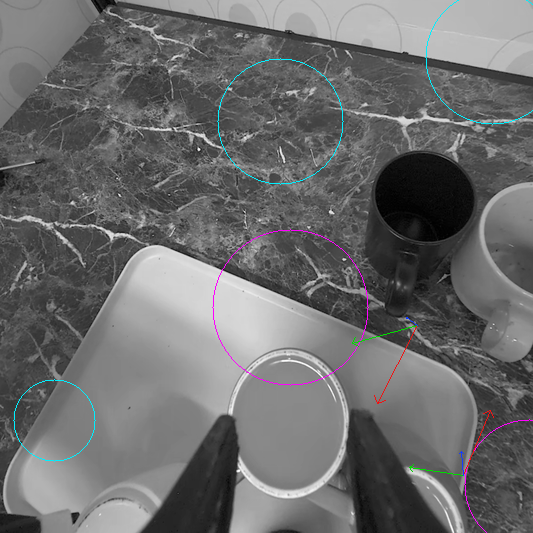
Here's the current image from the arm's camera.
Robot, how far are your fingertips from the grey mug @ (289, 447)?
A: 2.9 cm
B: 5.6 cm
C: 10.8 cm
C
